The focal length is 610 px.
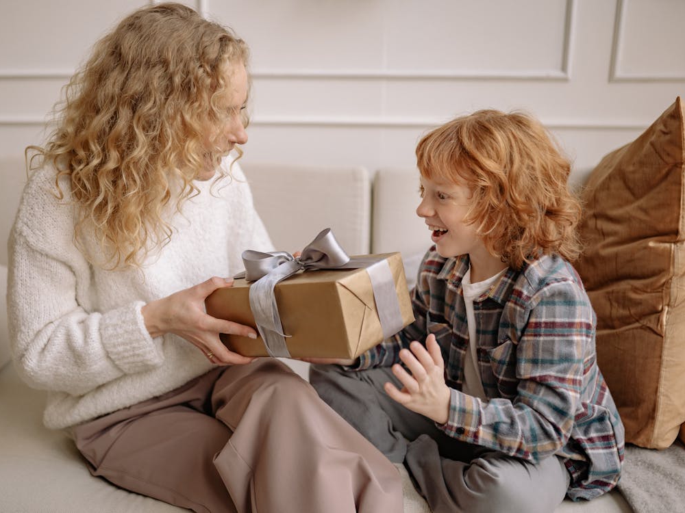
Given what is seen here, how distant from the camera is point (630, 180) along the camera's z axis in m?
1.25

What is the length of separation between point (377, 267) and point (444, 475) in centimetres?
40

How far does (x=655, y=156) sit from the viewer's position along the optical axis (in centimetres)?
120

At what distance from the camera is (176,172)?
1081mm

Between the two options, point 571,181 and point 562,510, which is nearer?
point 562,510

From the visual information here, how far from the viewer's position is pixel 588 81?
1837 mm

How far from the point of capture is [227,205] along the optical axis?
4.30 ft

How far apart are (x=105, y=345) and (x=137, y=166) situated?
32 cm

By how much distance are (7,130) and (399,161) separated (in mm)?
1303

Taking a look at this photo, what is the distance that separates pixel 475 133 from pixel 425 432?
60 cm

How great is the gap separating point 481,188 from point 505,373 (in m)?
0.33

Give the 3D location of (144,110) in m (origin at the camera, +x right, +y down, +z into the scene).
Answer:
(-0.34, -0.25, 1.04)

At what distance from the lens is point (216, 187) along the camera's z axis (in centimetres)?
130

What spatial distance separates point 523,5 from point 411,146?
1.67 ft

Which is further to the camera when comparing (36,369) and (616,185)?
(616,185)

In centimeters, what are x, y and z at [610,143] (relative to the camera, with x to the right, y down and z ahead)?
(81, -34, 189)

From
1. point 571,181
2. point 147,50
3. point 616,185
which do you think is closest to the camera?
point 147,50

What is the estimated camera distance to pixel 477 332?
3.85 ft

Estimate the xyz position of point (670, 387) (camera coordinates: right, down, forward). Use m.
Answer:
(0.62, 0.25, 1.18)

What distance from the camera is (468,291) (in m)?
1.18

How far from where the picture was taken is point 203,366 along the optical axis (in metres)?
1.20

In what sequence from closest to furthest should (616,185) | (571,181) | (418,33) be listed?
1. (616,185)
2. (571,181)
3. (418,33)
